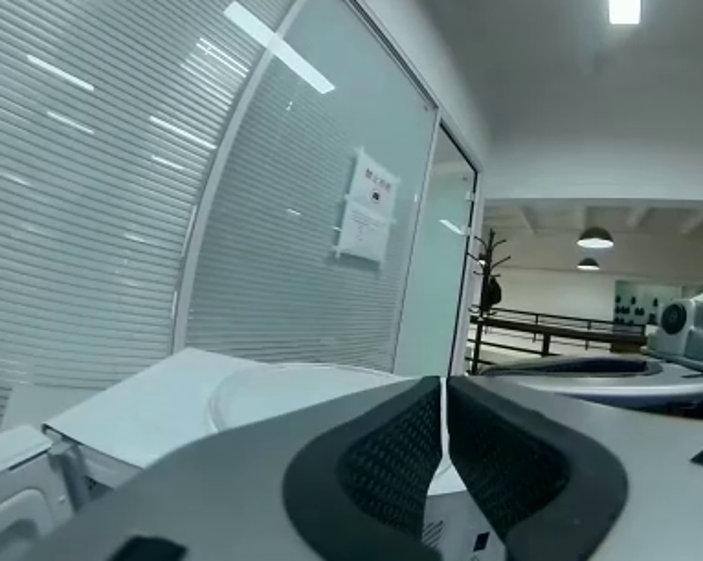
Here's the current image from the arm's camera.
Pixel (406, 334) or pixel (366, 343): which one is farther away from the camera?
=> pixel (406, 334)
Which has the lower depth value, pixel (391, 261) or pixel (254, 32)?
=> pixel (254, 32)
Which has the larger depth value, pixel (395, 154) or pixel (468, 345)?
=> pixel (468, 345)
